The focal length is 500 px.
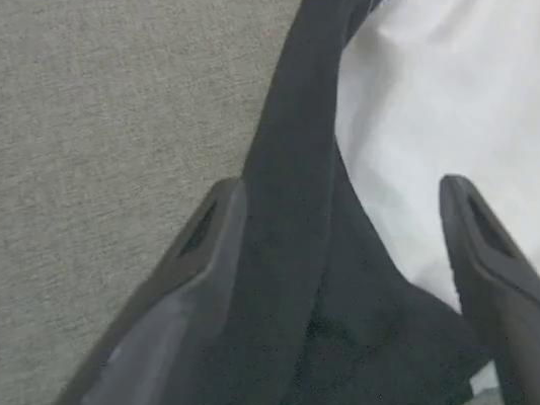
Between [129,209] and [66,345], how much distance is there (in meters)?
0.043

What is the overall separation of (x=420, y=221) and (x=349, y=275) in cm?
2.8

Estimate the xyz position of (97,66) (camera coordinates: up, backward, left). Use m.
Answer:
(0.052, -0.192, 0.065)

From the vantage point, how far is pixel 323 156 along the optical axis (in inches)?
6.08

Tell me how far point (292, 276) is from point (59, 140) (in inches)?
3.81

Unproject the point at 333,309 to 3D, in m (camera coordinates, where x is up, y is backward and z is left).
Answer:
(-0.031, -0.145, -0.019)

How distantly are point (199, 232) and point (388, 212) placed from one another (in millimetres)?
76

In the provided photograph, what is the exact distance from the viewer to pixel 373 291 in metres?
0.144

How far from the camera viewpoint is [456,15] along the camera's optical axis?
0.572 feet

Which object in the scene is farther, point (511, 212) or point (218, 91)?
point (218, 91)

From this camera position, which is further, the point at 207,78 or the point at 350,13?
the point at 207,78

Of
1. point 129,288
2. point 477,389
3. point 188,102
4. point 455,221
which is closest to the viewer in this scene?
point 455,221

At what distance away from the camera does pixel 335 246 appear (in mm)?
150

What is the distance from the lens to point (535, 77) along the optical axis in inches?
6.47

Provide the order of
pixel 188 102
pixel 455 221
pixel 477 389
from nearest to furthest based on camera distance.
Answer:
pixel 455 221 < pixel 477 389 < pixel 188 102

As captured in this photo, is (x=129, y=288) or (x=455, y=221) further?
(x=129, y=288)

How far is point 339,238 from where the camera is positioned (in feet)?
0.496

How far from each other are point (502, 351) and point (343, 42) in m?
0.118

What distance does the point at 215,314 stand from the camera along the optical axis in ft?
0.287

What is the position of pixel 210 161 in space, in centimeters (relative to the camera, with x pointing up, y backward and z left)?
(1.4, -17.0, 2.0)

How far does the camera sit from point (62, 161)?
17.6 cm

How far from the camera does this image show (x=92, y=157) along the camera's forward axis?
6.90 inches

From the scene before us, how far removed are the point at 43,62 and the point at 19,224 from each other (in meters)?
0.068
